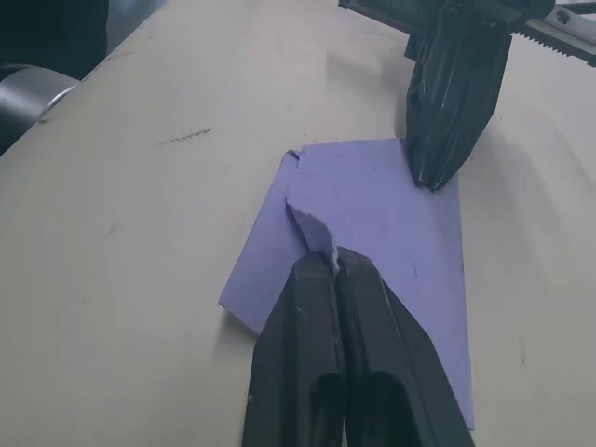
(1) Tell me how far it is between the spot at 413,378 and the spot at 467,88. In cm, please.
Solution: 13
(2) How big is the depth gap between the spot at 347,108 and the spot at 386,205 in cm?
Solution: 5
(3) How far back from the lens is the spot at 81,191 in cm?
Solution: 12
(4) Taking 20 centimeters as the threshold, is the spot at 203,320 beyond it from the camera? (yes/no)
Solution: no
